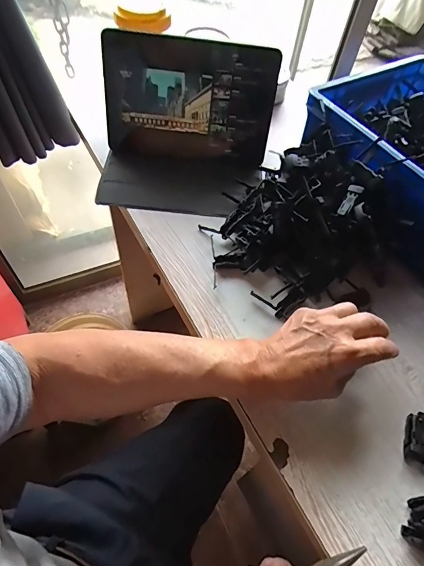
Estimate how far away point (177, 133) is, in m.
0.50
